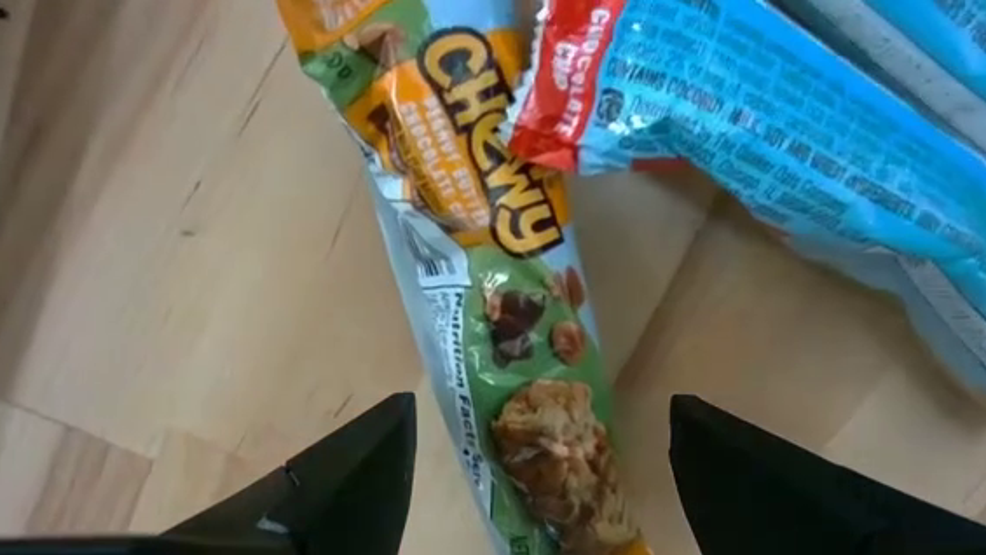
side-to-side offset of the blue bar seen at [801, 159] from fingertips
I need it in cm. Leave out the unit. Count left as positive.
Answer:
-3
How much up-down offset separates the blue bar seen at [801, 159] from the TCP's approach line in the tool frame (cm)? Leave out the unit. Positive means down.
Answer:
-5
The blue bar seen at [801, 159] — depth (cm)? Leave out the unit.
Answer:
8
